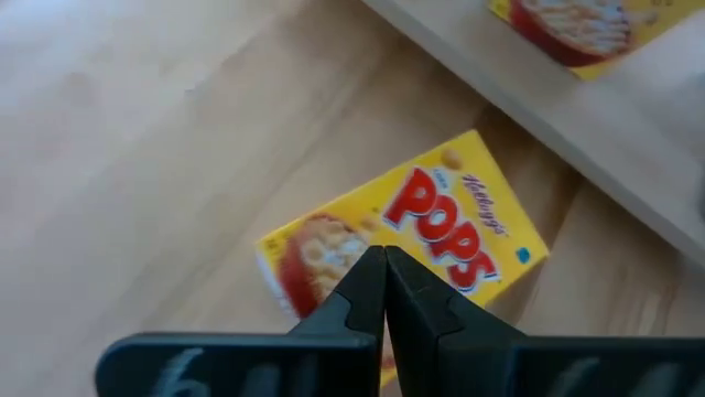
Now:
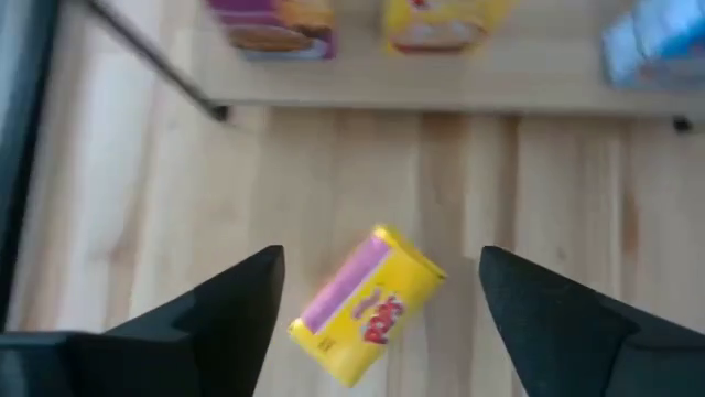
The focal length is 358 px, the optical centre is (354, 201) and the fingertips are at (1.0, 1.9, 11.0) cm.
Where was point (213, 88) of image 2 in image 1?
out of view
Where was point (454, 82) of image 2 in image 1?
[549, 93]
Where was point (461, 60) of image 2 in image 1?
[566, 76]
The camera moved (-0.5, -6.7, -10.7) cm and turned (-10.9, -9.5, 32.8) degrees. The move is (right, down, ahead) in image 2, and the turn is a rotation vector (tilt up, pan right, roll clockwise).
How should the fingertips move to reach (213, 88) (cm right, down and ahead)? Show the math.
In image 1: out of view, so can't triangulate
Depth by eye ≈ 27.1 cm
Right of the camera = (x − centre x) × depth ÷ focal length = (213 − 354) × 27.1 ÷ 358 = -10.7 cm
Down from the camera = (y − centre y) × depth ÷ focal length = (88 − 201) × 27.1 ÷ 358 = -8.6 cm
From the fingertips = (right, down, depth) − fingertips = (-10.7, -8.6, 27.1) − (1.0, 1.9, 11.0) = (-11.7, -10.5, 16.1) cm
Would closing now pinch that exact spot? no
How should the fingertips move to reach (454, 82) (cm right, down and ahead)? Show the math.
In image 1: (549, 93)
Lens distortion: small
Corrected for the turn = (549, 93) rotated by (10.9, 9.5, -32.8) degrees = (524, -131)
Parallax in y = -131 − 82 = -213 px
Pixels from centre = -131 − 201 = -332 px
Depth = (focal length × move down − pixels from centre × move ahead) ÷ parallax = (358 × (-6.7) − (-332) × (-10.7)) ÷ (-213) = (-2398.6 − 3552.4) ÷ (-213) = -5951 ÷ (-213) = 27.9 cm
Right of the camera = (x − centre x) × depth ÷ focal length = (454 − 354) × 27.9 ÷ 358 = 7.8 cm
Down from the camera = (y − centre y) × depth ÷ focal length = (82 − 201) × 27.9 ÷ 358 = -9.3 cm
From the fingertips = (right, down, depth) − fingertips = (7.8, -9.3, 27.9) − (1.0, 1.9, 11.0) = (6.8, -11.2, 16.9) cm
Would closing now pinch that exact spot? no
